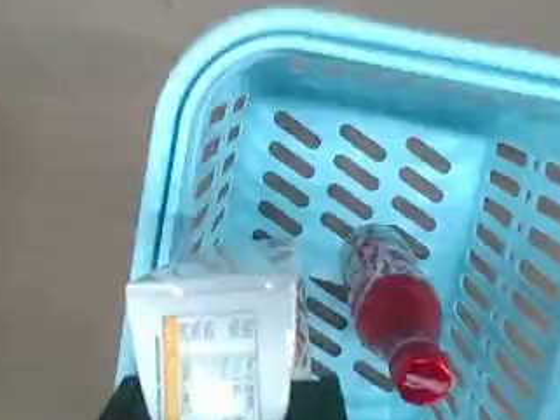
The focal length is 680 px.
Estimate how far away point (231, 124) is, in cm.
40.6
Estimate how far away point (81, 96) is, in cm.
47.6
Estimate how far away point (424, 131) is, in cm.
47.2
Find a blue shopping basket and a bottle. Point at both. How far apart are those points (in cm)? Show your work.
Blue shopping basket: at (307, 128), depth ≈ 47.5 cm
Bottle: at (393, 298), depth ≈ 36.8 cm
Offset in the image plane ≈ 11.2 cm
Depth offset = 47.5 − 36.8 = 10.7 cm
Distance = √(offset in the image plane² + depth offset²) = √(11.2² + 10.7²) = 15.5 cm
